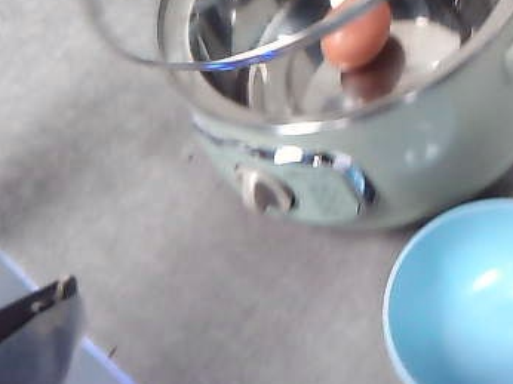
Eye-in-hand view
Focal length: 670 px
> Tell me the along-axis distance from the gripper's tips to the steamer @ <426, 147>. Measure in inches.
Around 8.4 inches to go.
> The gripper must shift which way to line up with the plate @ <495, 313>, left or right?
Hmm, right.
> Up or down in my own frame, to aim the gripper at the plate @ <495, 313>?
It's down in the gripper's frame.
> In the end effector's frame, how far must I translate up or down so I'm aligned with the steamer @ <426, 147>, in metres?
You'd move 0.045 metres down.
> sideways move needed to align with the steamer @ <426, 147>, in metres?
Approximately 0.057 metres right.
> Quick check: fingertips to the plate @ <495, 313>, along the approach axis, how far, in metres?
It's 0.213 metres.
